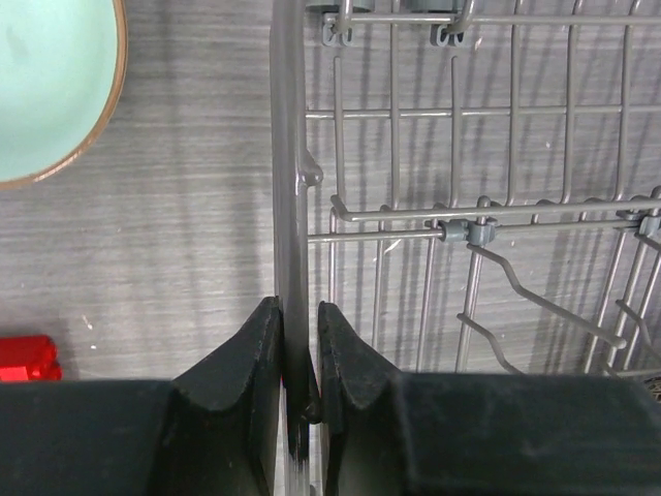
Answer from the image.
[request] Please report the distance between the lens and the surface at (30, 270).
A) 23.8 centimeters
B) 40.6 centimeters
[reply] A) 23.8 centimeters
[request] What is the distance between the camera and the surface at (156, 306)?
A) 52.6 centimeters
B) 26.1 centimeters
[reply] B) 26.1 centimeters
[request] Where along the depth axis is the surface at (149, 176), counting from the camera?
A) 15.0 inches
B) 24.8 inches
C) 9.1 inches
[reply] C) 9.1 inches
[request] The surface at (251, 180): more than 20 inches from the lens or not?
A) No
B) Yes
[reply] A) No
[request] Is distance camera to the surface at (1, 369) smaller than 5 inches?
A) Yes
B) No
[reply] B) No
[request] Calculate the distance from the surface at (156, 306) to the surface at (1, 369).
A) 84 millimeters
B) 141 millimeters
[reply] A) 84 millimeters
